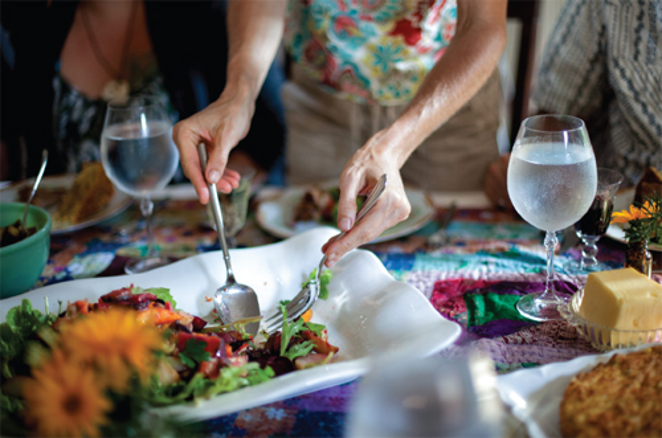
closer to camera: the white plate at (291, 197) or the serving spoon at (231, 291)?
The serving spoon is nearer the lens.
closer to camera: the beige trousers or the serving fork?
The serving fork is nearer the lens.
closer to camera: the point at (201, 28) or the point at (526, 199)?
The point at (526, 199) is nearer the lens.
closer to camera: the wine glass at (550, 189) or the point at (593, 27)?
The wine glass at (550, 189) is nearer the lens.
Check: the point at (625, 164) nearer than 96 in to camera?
yes
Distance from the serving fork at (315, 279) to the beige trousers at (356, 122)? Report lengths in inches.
They're about 23.4 in apart.
